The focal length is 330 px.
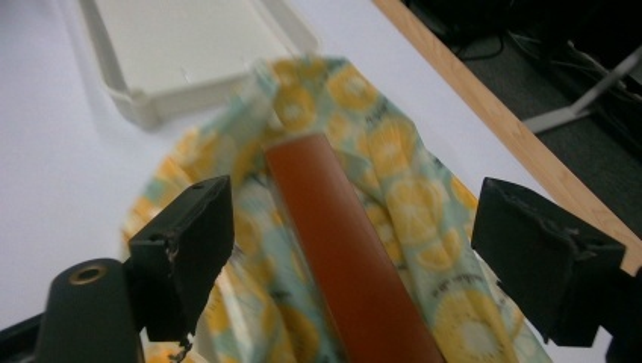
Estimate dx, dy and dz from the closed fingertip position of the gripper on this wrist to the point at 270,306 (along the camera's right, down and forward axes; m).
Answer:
(-0.040, 0.071, 0.090)

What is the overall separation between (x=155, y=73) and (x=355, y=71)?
0.664 feet

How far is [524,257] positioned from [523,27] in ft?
7.331

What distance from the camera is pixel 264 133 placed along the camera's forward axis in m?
0.241

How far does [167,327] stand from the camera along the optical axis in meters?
0.067

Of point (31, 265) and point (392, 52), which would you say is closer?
point (31, 265)

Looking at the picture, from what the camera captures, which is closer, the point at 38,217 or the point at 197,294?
the point at 197,294

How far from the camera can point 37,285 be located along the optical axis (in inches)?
8.42

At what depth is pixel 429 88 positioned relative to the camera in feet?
1.293

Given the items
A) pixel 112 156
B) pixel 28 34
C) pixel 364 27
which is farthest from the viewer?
pixel 364 27

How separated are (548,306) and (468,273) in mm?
132

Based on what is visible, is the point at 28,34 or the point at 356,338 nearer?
the point at 356,338

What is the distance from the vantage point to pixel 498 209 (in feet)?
0.268

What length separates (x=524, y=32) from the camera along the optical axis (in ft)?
6.006

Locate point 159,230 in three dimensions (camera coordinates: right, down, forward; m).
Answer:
(-0.032, 0.010, 0.066)

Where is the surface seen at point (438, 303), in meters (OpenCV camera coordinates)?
(0.071, 0.073, 0.196)

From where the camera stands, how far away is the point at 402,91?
15.04 inches

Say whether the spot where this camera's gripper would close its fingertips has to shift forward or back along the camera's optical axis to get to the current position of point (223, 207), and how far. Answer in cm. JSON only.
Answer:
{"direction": "back", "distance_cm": 2.4}

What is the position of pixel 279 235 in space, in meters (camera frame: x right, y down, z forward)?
(-0.032, 0.042, 0.258)

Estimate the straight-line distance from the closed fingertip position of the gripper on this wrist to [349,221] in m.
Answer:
0.103

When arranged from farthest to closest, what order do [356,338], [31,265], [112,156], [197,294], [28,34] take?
[28,34]
[112,156]
[31,265]
[356,338]
[197,294]

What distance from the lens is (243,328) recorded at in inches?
7.81

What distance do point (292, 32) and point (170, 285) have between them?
1.194 ft

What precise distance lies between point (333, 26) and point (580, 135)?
1.522 m

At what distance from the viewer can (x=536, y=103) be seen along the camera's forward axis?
148.4cm

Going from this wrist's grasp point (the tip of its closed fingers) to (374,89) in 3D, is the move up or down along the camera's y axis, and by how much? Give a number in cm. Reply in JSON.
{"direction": "up", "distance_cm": 7.9}

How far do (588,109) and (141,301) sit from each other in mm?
1943
